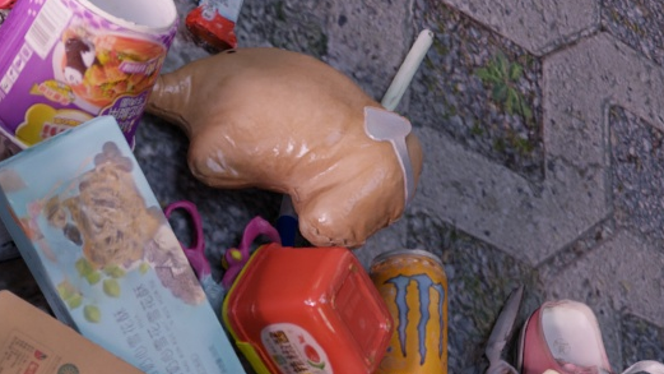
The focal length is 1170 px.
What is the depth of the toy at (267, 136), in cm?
79.9
